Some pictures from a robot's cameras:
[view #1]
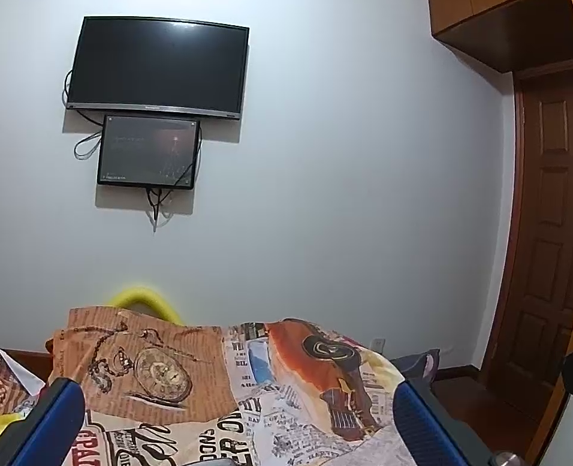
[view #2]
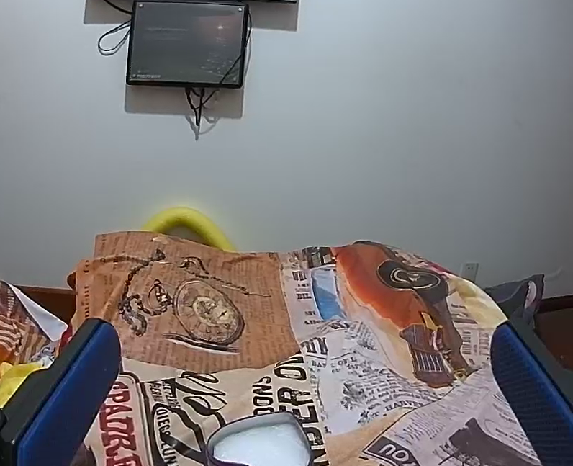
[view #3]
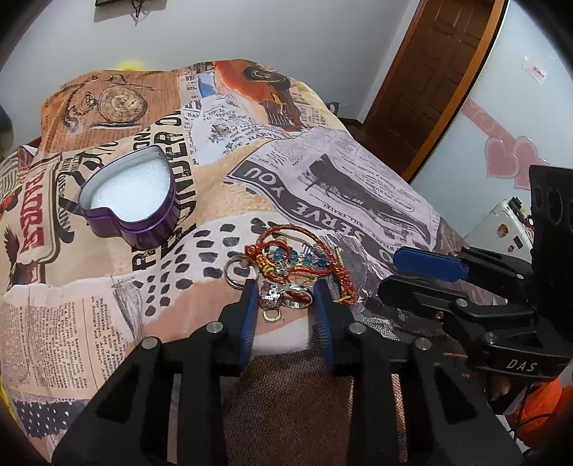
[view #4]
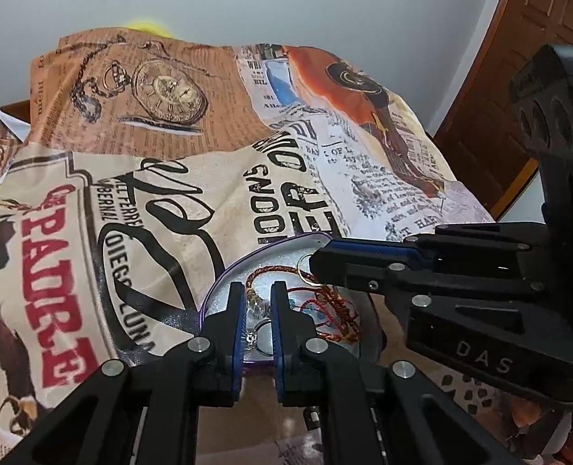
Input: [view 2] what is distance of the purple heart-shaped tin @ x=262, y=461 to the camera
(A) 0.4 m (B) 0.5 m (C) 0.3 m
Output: (A) 0.4 m
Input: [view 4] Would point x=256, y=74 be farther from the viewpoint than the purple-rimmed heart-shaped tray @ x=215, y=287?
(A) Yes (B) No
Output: (A) Yes
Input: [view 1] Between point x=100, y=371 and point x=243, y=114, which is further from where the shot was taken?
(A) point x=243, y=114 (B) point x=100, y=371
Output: (A) point x=243, y=114
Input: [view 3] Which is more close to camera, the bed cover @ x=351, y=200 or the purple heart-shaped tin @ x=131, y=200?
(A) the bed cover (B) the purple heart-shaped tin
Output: (B) the purple heart-shaped tin
